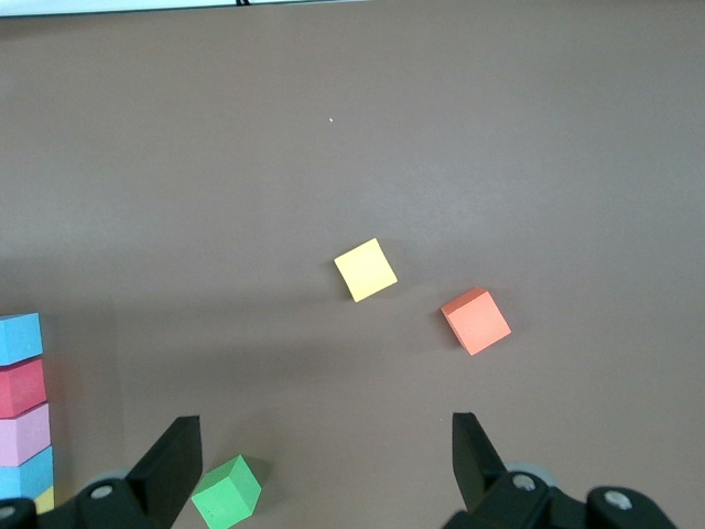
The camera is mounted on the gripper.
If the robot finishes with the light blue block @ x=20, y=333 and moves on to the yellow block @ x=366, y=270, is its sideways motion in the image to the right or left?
right
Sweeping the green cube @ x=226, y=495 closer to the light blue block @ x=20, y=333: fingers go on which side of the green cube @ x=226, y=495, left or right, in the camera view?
right
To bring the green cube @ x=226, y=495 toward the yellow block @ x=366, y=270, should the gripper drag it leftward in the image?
no
